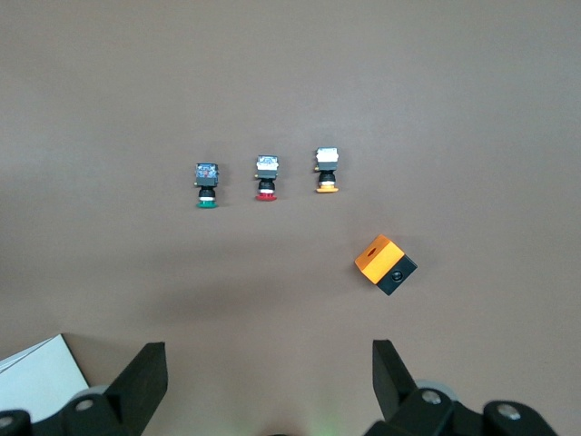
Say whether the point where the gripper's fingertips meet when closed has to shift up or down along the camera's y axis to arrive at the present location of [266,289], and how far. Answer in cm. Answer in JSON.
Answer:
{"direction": "down", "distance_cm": 7.4}

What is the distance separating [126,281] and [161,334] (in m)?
0.124

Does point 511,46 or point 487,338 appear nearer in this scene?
point 511,46

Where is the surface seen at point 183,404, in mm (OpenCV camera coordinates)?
(-220, 375, 706)

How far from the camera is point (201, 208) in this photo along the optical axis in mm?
652

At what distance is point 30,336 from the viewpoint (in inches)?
26.96

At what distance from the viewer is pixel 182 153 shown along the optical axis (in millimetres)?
640

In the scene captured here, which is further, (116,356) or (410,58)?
(116,356)

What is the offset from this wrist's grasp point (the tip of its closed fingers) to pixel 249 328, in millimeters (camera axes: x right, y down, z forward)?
(-74, 152, 520)

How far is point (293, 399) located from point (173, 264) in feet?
1.182

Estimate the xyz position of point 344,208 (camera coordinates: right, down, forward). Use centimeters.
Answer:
(9.6, -2.0, 65.1)

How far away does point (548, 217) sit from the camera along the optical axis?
650 mm

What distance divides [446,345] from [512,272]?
0.620 ft

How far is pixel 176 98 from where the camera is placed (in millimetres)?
627

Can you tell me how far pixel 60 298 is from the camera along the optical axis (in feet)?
2.215

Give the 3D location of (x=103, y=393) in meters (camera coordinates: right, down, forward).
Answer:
(-0.065, 0.059, 0.118)

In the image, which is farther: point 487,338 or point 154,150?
point 487,338

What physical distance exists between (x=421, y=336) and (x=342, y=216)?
0.285 metres

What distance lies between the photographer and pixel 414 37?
0.611 meters

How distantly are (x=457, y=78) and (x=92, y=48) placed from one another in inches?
25.62

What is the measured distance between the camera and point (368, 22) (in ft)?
1.995

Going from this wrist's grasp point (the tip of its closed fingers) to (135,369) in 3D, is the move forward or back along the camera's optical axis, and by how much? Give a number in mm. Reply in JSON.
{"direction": "back", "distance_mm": 32}

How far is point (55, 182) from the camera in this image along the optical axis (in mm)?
647

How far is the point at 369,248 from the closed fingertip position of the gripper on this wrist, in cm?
50.6

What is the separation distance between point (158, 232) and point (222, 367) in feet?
0.963
